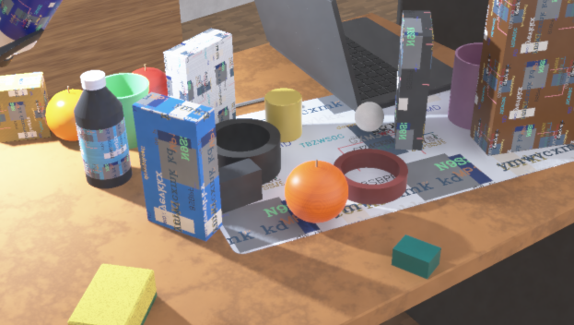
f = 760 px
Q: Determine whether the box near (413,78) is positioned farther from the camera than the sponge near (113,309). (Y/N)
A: Y.
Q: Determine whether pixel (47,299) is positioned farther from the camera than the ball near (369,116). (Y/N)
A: N.
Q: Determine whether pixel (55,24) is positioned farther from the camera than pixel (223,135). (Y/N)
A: Y.
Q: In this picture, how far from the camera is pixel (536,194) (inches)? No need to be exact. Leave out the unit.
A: 39
